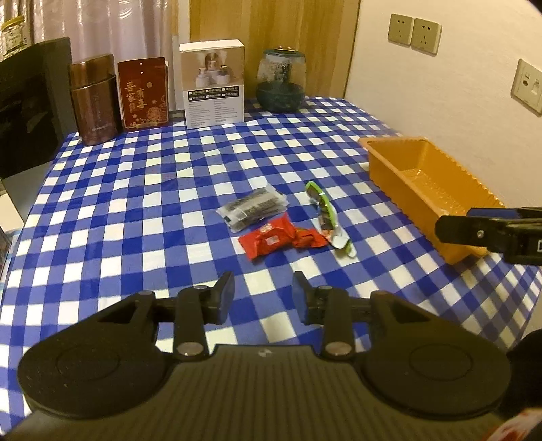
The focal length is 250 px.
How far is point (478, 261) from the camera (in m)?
0.288
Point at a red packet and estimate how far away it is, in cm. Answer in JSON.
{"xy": [269, 239], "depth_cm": 28.5}
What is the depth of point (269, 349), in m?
0.060
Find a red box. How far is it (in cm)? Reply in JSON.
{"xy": [144, 93], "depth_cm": 46.4}
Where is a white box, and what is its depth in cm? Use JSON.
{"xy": [213, 83], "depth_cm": 47.8}
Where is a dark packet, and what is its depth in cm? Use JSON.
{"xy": [252, 209], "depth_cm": 32.1}
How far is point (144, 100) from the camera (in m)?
0.476
